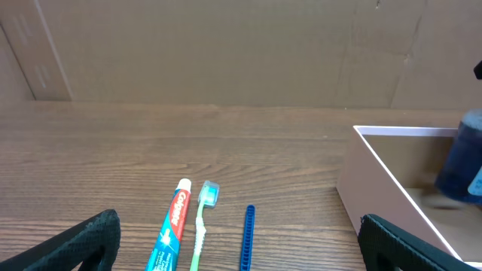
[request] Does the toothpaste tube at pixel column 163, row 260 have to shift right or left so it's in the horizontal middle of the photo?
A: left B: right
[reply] B
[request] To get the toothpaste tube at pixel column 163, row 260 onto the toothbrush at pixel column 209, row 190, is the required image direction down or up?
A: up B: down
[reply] A
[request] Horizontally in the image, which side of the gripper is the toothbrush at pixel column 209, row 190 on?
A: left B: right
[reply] A
